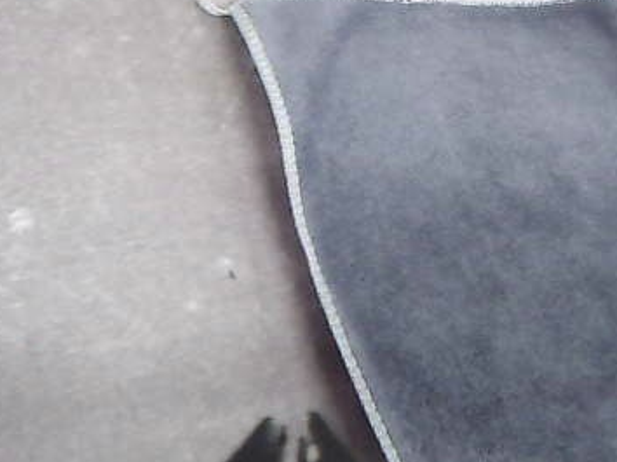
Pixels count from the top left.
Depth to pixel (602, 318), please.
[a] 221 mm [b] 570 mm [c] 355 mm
c
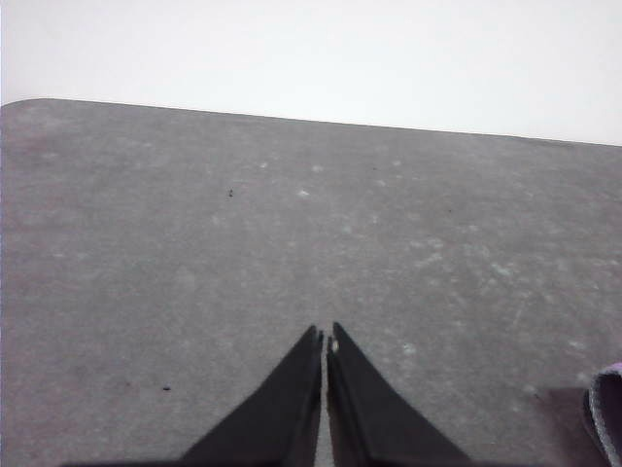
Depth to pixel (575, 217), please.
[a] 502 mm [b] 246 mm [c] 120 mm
a
